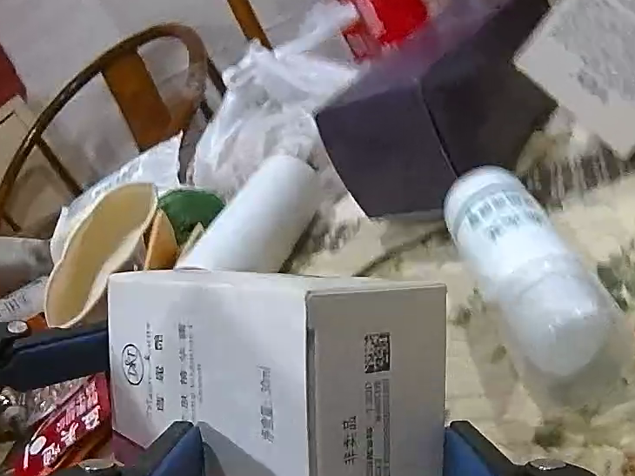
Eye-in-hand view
### Toward the long purple box near [443, 107] in the image: is the white bottle near [568, 334] moved up or down?
Up.

### To place the white bottle near [568, 334] at the long purple box near [443, 107], which direction across the image would it travel, left or right?
Left.

### Based on the photo, is the white bottle near [568, 334] too wide to grip with fingers that open to 0.039m?
No.

